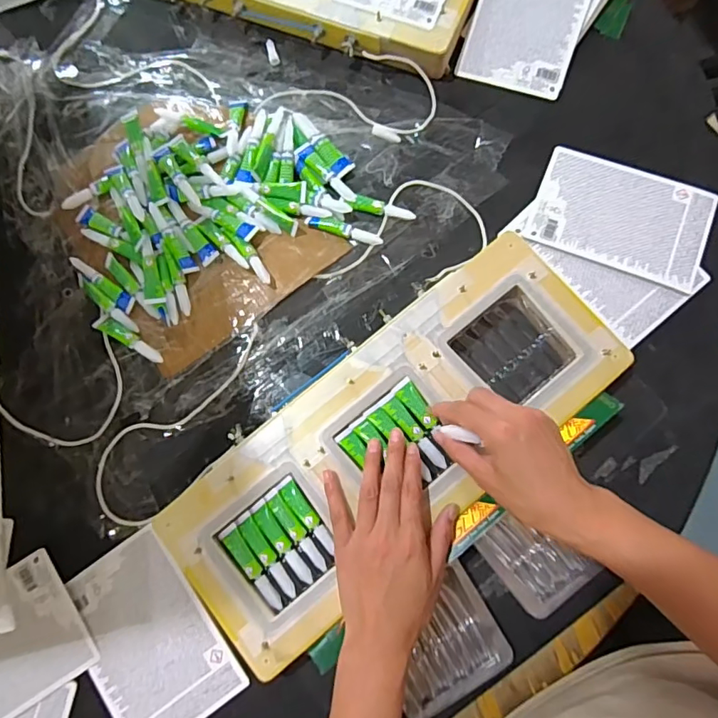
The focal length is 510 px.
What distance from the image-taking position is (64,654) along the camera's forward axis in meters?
0.460

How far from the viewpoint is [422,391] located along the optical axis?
0.462 m

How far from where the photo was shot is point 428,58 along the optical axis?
1.784 ft

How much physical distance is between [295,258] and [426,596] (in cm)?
33.5

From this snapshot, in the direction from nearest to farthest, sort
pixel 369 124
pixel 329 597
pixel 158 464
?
pixel 329 597 < pixel 158 464 < pixel 369 124

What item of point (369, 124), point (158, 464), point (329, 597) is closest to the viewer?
point (329, 597)

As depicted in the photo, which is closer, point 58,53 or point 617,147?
point 617,147

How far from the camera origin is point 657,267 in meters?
0.500

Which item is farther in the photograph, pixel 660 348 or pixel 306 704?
pixel 660 348

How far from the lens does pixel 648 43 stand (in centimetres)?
55.8

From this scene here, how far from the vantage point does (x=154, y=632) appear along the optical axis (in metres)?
0.463

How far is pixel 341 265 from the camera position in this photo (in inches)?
20.66

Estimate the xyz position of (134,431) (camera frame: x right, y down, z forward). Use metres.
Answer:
(-0.220, 0.071, 0.500)

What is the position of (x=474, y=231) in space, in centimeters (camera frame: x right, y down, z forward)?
(11.9, -13.2, 52.9)

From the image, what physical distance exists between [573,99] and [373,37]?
0.732 ft

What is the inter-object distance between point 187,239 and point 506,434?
0.365 metres

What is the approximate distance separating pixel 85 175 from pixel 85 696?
51.2cm

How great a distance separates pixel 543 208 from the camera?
1.720 ft

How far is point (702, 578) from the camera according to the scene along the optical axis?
0.328 meters

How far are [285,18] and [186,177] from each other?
0.215 meters

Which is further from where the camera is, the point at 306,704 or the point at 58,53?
the point at 58,53

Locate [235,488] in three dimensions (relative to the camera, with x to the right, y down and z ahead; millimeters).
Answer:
(-109, 114, 452)

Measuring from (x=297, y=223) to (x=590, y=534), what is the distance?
383 millimetres
